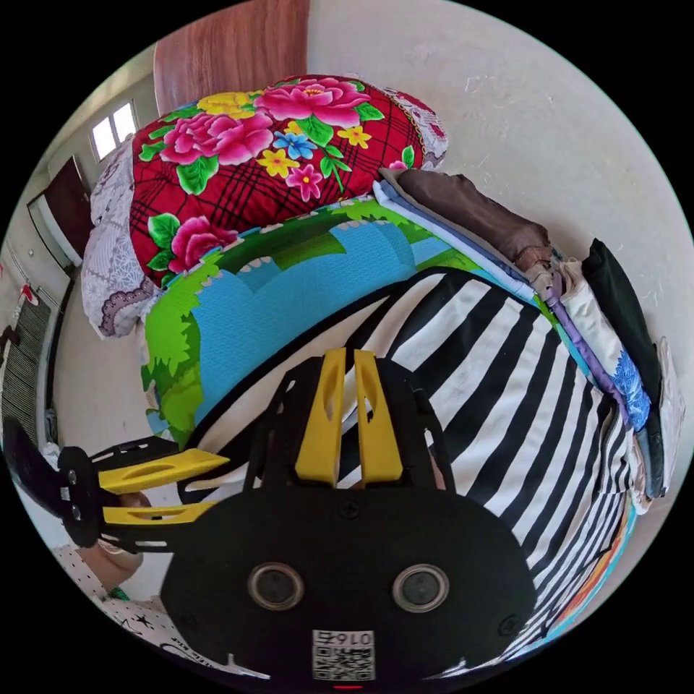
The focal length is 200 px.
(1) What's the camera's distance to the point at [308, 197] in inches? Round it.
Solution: 13 inches
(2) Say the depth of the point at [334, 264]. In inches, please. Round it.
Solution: 12 inches
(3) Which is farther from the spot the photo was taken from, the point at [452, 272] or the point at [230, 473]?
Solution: The point at [452, 272]
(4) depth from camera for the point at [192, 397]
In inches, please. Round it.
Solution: 8 inches
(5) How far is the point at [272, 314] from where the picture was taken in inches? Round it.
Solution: 10 inches
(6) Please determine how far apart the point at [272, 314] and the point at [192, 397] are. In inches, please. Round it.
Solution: 6 inches
